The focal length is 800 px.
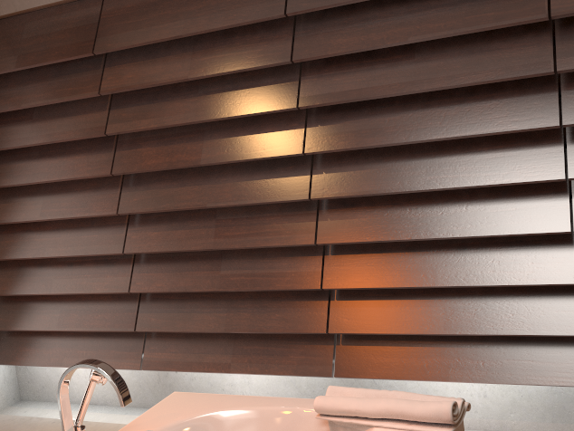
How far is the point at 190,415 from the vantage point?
2.34m

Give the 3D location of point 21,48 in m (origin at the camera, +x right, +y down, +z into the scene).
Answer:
(-1.32, -0.83, 3.87)

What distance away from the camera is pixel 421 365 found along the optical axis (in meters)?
3.29

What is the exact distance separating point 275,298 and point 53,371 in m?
1.50

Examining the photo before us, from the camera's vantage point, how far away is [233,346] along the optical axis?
367 cm

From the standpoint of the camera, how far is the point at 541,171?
2961mm

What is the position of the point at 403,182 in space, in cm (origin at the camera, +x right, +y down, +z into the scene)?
(45, -13, 317)

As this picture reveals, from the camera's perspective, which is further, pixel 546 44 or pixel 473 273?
pixel 473 273

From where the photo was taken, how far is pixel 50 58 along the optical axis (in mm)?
3747

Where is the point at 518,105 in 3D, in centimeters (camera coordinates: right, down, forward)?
(84, -40, 298)

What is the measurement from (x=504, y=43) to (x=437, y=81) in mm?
272

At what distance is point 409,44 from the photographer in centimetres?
315

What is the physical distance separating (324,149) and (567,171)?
0.91 meters

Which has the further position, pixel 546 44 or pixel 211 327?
pixel 211 327

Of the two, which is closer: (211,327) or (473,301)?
(473,301)

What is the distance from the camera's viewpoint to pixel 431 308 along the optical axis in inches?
128

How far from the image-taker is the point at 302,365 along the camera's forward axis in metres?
3.50

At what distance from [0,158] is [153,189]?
3.19 ft

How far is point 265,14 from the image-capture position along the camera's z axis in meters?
3.27

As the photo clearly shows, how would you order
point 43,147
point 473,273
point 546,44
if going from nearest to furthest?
point 546,44 → point 473,273 → point 43,147

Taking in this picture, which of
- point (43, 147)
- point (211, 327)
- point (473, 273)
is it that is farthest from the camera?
point (43, 147)

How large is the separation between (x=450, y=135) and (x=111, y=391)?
7.36 feet

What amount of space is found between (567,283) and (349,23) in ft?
4.16
